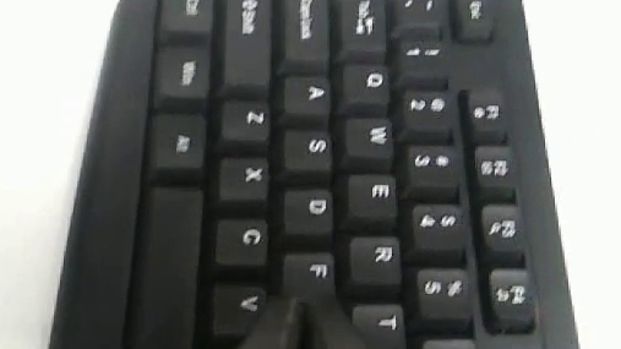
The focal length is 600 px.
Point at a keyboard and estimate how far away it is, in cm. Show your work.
Position in the image: (298, 137)
Opposite edges: (69, 237), (562, 253)
Size in the image = √((562 − 69)² + (253 − 237)²) = 493 px
Actual size ≈ 14.3 cm
Depth = focal length × actual size ÷ size in the image = 600 × 14.3 ÷ 493 = 17.4 cm
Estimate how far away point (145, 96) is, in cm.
18.8
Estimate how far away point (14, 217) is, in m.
0.186
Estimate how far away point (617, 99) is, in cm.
21.4
